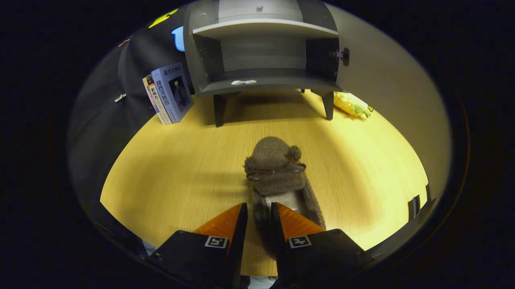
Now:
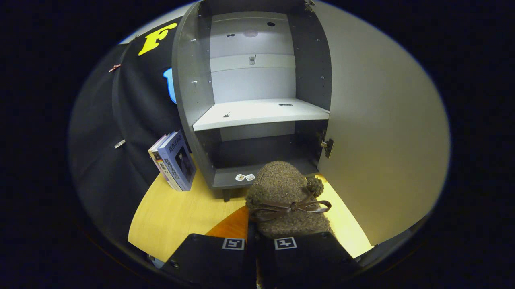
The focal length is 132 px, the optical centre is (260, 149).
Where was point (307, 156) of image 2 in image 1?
[322, 78]
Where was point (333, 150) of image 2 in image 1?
[351, 57]
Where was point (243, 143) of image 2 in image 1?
[248, 70]
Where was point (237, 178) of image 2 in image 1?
[234, 83]
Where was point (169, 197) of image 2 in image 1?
[156, 132]
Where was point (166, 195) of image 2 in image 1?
[153, 131]
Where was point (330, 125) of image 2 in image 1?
[342, 40]
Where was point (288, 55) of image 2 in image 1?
[296, 7]
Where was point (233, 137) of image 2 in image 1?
[237, 66]
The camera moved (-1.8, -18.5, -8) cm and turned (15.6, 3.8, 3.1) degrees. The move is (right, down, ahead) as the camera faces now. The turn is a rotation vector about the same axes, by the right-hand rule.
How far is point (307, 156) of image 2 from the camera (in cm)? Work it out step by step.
Same point in image 1: (322, 78)
Lens distortion: too large to triangulate
Depth by eye ≈ 45.0 cm
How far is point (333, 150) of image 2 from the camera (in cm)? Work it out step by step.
Same point in image 1: (351, 57)
Lens distortion: too large to triangulate
Depth by eye ≈ 30.0 cm
